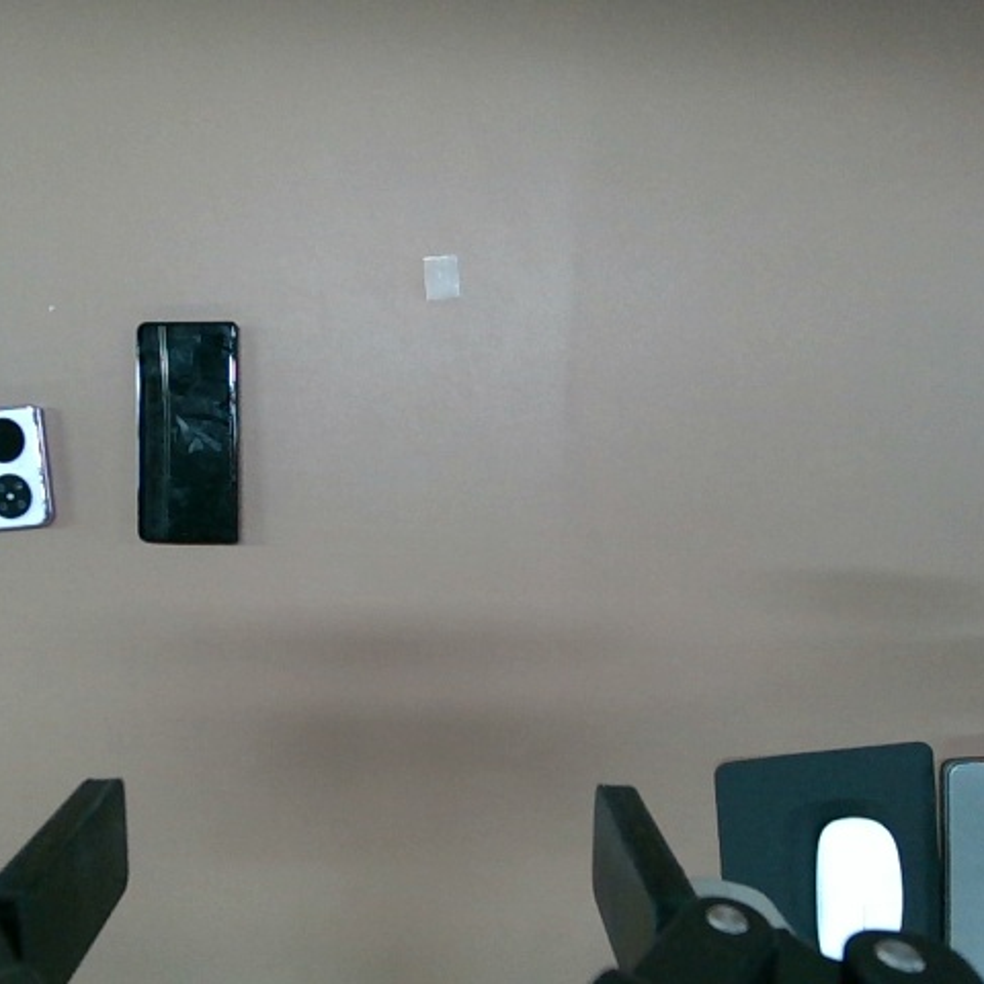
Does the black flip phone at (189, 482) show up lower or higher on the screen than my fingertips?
higher
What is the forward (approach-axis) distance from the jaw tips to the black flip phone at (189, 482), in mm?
about 407 mm
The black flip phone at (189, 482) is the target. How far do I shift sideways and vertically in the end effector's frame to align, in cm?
14.9 cm left, then 4.0 cm up
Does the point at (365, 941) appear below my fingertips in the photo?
yes
